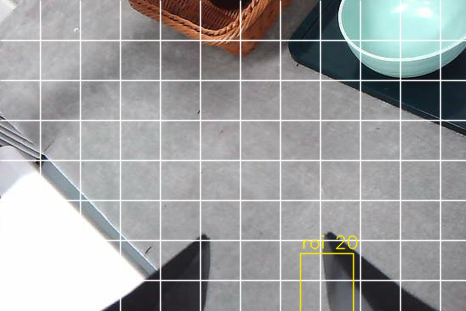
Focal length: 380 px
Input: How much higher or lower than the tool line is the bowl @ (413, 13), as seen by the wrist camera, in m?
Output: 0.065 metres up
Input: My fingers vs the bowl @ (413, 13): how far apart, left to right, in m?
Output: 0.147 metres right
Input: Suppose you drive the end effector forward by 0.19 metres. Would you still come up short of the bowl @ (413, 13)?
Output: Yes
